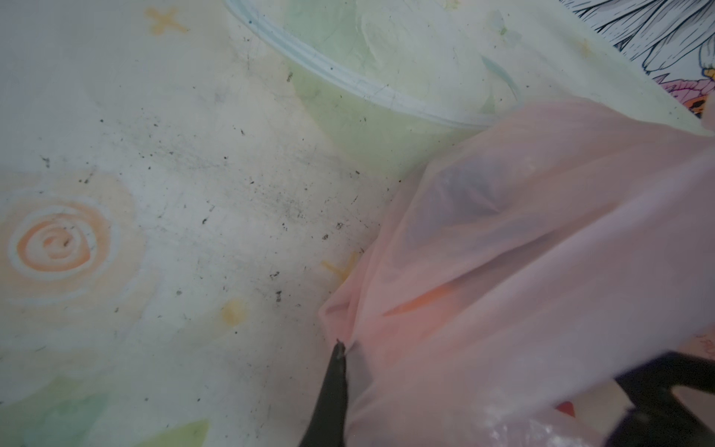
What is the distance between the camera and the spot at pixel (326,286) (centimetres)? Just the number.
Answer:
14.9
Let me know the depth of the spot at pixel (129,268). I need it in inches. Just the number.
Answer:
4.8
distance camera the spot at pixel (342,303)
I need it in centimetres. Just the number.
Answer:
14.4
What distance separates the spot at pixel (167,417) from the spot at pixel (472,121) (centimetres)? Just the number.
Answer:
27.7
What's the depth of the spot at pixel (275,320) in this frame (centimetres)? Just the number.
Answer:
13.6
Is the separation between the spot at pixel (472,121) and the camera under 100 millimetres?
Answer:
no
